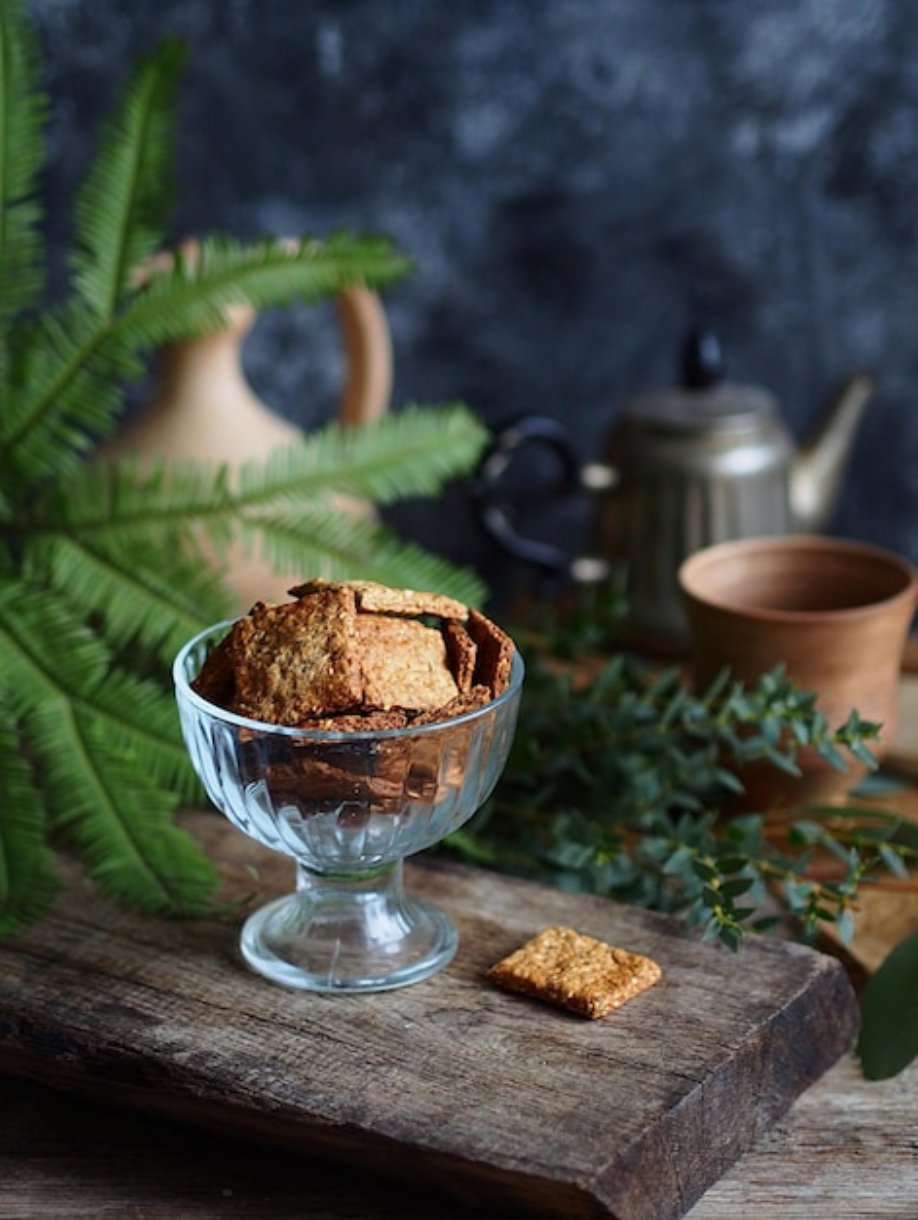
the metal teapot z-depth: 46.6 inches
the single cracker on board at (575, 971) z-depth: 33.5 inches
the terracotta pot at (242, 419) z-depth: 45.1 inches
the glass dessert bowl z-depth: 32.8 inches
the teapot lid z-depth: 47.7 inches
